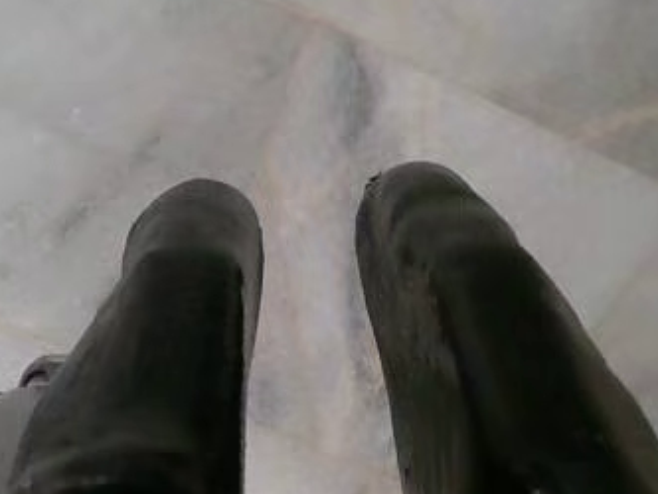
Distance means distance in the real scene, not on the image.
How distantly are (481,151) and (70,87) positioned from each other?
0.32 meters

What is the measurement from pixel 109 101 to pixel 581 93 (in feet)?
1.23

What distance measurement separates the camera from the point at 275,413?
63.5cm

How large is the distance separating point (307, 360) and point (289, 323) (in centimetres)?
3.4

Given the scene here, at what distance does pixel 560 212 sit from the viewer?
0.67 meters

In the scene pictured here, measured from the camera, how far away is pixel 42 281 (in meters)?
0.60

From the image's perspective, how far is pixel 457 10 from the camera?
64.5 cm

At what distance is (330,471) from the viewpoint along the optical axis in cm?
64.5

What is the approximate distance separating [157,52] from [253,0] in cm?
8.3

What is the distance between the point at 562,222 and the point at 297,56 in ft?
0.83

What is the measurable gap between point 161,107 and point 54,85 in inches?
3.16

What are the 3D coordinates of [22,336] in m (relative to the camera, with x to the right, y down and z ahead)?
(-0.235, 0.069, 0.602)

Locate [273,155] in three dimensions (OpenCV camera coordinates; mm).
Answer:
(-43, -71, 624)

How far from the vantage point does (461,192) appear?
12.3 cm

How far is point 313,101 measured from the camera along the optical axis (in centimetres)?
62.7

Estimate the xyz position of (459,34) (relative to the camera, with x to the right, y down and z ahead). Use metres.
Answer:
(0.102, -0.167, 0.646)

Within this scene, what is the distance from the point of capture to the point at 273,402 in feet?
2.08

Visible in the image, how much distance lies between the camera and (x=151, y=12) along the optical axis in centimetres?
60.4
